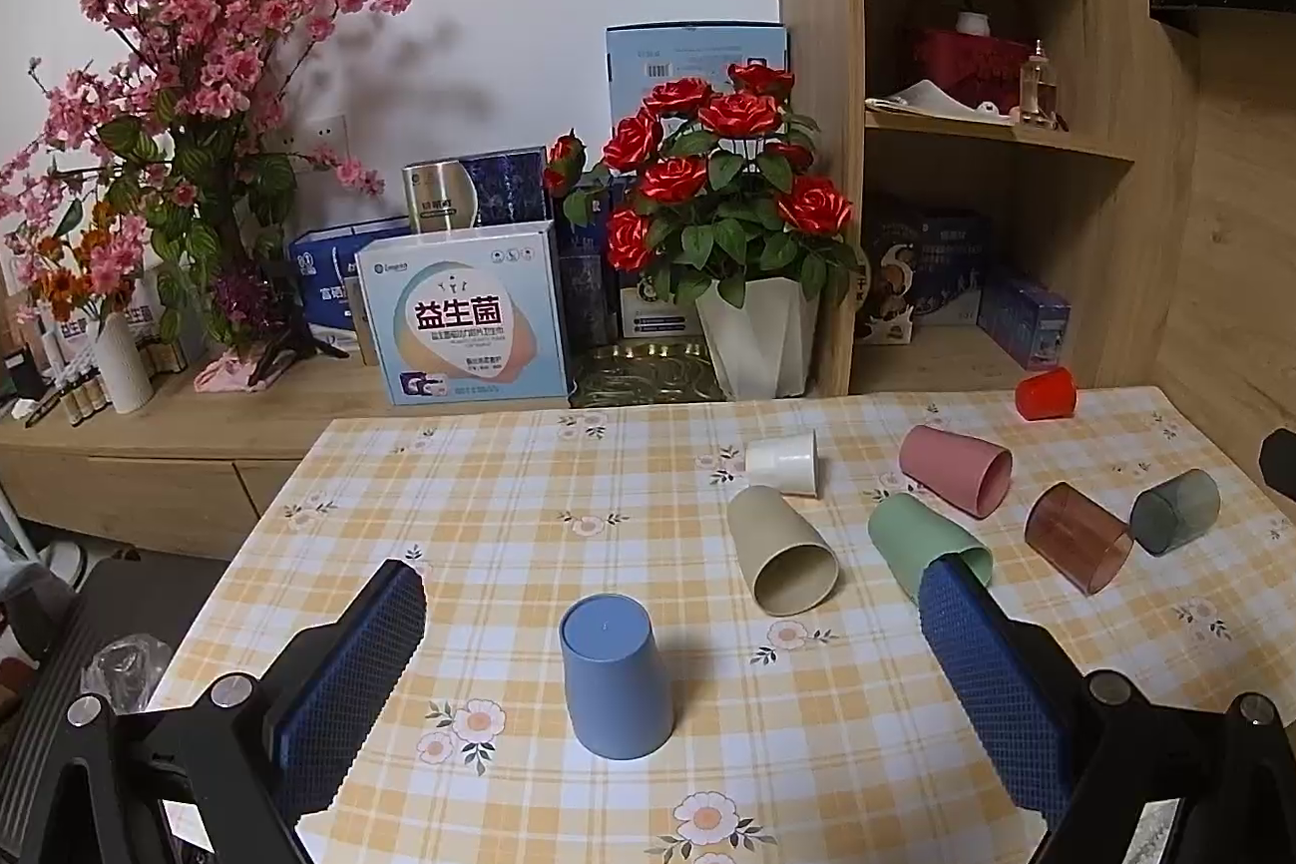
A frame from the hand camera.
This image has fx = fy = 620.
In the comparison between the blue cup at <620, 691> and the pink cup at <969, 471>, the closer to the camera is the blue cup.
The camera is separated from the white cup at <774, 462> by 57.0 centimeters.
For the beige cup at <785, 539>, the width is 6.3 centimeters.
